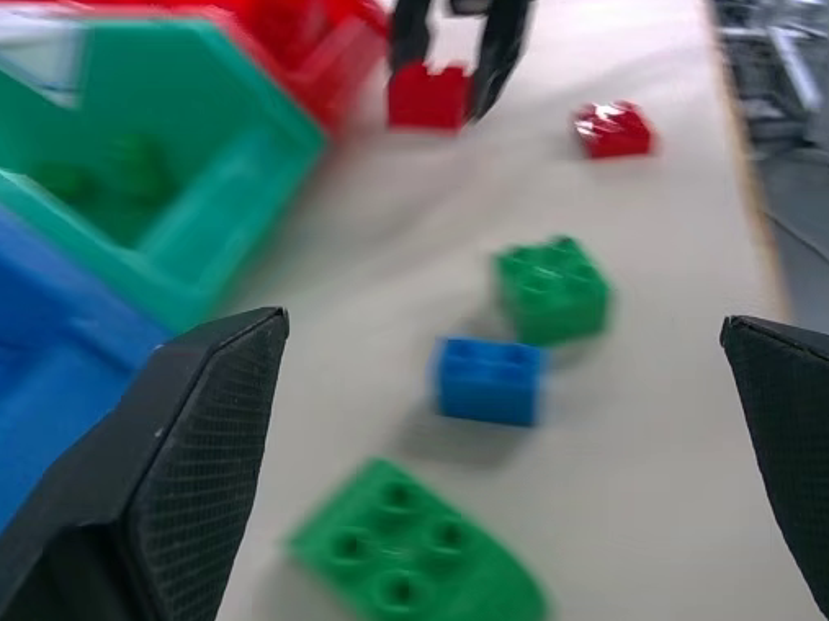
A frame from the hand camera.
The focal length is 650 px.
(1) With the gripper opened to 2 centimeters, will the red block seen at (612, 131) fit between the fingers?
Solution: no
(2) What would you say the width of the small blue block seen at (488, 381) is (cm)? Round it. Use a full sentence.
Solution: A gripper closing on the small blue block seen at (488, 381) needs an opening of about 3 centimeters.
